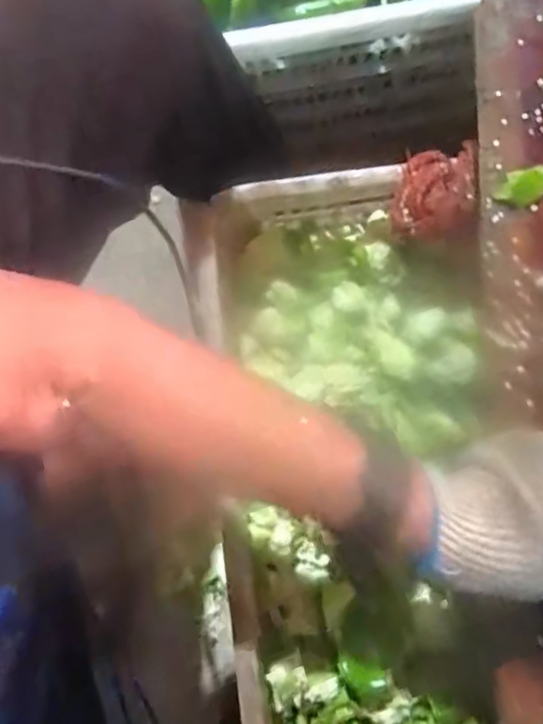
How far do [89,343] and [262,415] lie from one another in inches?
3.50

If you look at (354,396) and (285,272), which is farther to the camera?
(285,272)

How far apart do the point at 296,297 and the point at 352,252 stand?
0.070 meters

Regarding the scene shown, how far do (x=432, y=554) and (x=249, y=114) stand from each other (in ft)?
1.588

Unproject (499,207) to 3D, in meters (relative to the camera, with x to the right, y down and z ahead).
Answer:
(0.167, -0.114, 0.411)

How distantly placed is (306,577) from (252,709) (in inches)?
3.96

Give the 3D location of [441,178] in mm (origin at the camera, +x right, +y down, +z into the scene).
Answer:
(143, -155, 472)

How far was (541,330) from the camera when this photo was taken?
1.336ft

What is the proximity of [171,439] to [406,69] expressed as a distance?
0.553 m

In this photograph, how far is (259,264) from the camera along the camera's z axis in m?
0.582

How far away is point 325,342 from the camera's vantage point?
1.857 feet

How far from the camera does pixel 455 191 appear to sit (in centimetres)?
46.5

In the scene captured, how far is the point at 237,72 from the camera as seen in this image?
571 millimetres

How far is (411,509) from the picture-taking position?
324 mm

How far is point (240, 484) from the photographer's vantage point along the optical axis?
319 millimetres

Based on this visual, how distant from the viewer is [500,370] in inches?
16.11

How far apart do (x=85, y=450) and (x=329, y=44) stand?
0.454 m

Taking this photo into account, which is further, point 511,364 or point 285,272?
point 285,272

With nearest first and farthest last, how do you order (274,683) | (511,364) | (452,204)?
(511,364) < (452,204) < (274,683)

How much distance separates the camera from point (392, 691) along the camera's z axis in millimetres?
520

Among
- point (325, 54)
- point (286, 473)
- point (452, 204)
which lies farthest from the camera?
point (325, 54)

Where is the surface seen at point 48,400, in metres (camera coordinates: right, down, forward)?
(-0.094, 0.013, 0.268)

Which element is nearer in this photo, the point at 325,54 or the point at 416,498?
the point at 416,498
